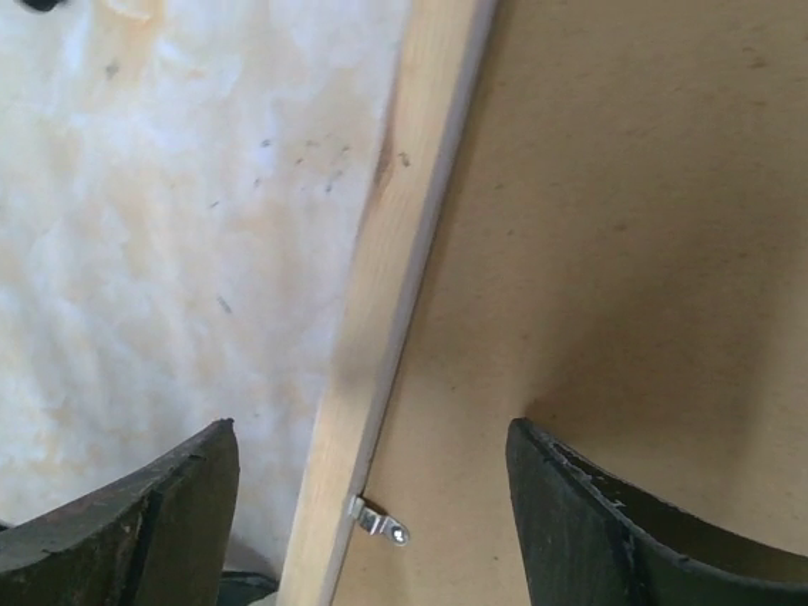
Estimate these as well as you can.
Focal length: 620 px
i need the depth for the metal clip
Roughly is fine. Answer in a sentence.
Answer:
I'd estimate 184 mm.
